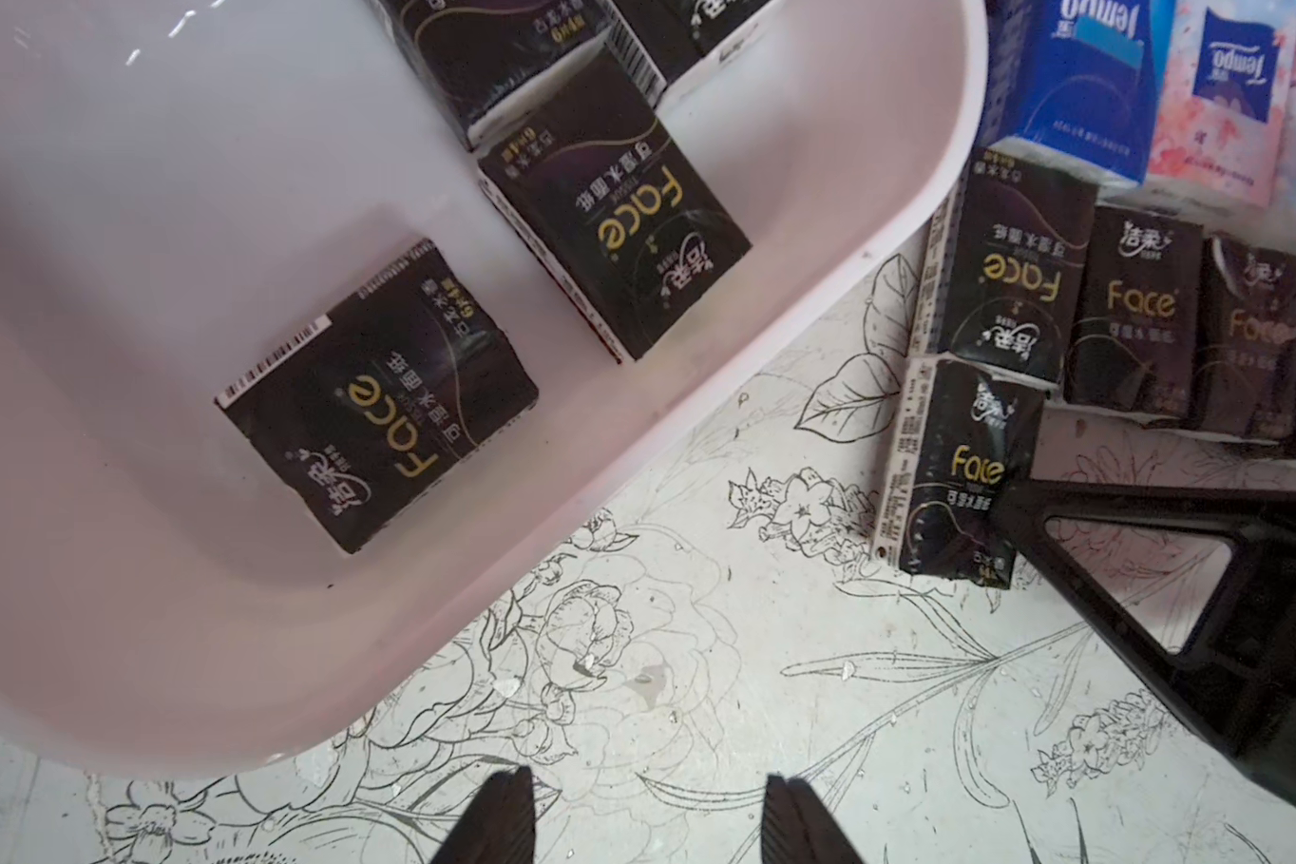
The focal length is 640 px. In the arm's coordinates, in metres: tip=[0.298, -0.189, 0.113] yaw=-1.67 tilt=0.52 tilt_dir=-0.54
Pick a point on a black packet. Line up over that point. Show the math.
Black packet: at (388, 391)
Spot straight below the gripper: (571, 624)
Error right in the image ≈ -0.048 m
Error up in the image ≈ 0.065 m
Image right, in the arm's axes = (cos(yaw), sin(yaw)) = (cos(-1.67), sin(-1.67)) = (-0.099, -0.995)
Image up, in the arm's axes = (-sin(yaw), cos(yaw)) = (0.995, -0.099)
Move = error right * image right + error up * image up = -0.048 * (-0.099, -0.995) + 0.065 * (0.995, -0.099) = (0.069, 0.041) m
New position = tip + move = (0.298, -0.189) + (0.069, 0.041) = (0.367, -0.148) m
Distance to move = sqrt(0.069^2 + 0.041^2) = 0.080 m
Lined up already (within 0.02 m)? 0.080 >= 0.02, so no
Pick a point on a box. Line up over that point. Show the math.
Box: at (495, 22)
Spot straight below the gripper: (571, 624)
Error right in the image ≈ -0.022 m
Error up in the image ≈ 0.151 m
Image right, in the arm's axes = (cos(yaw), sin(yaw)) = (cos(-1.67), sin(-1.67)) = (-0.099, -0.995)
Image up, in the arm's axes = (-sin(yaw), cos(yaw)) = (0.995, -0.099)
Move = error right * image right + error up * image up = -0.022 * (-0.099, -0.995) + 0.151 * (0.995, -0.099) = (0.152, 0.007) m
New position = tip + move = (0.298, -0.189) + (0.152, 0.007) = (0.450, -0.182) m
Distance to move = sqrt(0.152^2 + 0.007^2) = 0.152 m
Lined up already (within 0.02 m)? 0.152 >= 0.02, so no
